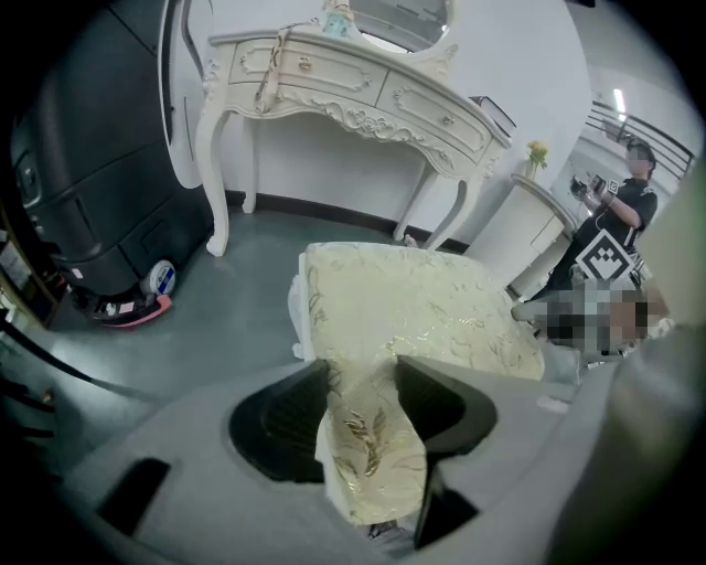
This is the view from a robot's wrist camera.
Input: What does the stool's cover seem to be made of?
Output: Patterned fabric
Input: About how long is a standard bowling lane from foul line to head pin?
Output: About 18 metres (60 feet)
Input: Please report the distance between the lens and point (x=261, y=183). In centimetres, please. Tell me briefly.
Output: 79.4 centimeters, roughly.
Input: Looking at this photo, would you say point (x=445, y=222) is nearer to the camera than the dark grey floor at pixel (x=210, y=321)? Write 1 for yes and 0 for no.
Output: 0
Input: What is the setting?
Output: It is an indoor room with a smooth dark grey-green floor and white walls.
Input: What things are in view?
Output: There is a white dressing table with a mirror, a cream patterned stool, a large black machine, a small white cabinet, yellow flowers and people.
